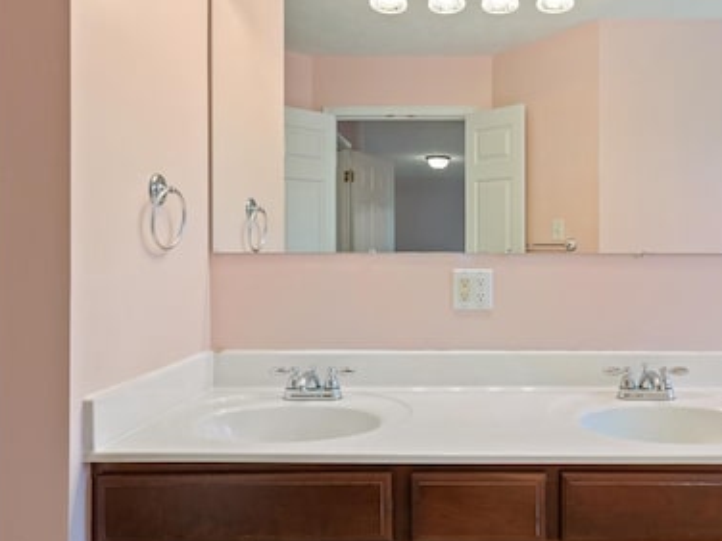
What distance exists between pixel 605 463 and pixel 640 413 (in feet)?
1.44

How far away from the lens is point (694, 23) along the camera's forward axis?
5.66 feet

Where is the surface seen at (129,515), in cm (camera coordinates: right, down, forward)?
(-43, 46, 123)

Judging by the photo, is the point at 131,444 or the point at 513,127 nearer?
the point at 131,444

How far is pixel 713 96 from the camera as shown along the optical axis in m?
1.71

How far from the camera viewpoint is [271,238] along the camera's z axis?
6.06ft

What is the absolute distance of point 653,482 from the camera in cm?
116

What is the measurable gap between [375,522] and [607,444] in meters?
0.47

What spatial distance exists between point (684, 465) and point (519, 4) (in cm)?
128

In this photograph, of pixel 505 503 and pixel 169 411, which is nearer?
pixel 505 503

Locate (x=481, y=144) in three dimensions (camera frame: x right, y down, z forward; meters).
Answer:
(0.34, -0.35, 1.78)

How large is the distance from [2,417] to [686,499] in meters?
1.26

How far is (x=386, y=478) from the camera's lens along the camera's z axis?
121 centimetres

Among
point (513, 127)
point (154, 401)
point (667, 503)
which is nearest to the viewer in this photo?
point (667, 503)

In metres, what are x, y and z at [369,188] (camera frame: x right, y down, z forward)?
(0.03, -0.23, 1.81)

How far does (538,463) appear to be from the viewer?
1187 millimetres

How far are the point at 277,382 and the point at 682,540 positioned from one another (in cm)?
107

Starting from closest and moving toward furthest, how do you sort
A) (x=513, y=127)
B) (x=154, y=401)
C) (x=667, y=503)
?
(x=667, y=503) < (x=154, y=401) < (x=513, y=127)

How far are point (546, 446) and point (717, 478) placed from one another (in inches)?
12.6

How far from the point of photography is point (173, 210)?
161cm

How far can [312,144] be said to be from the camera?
1.83 metres

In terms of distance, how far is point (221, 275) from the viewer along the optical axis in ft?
6.06

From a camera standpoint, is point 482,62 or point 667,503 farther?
point 482,62
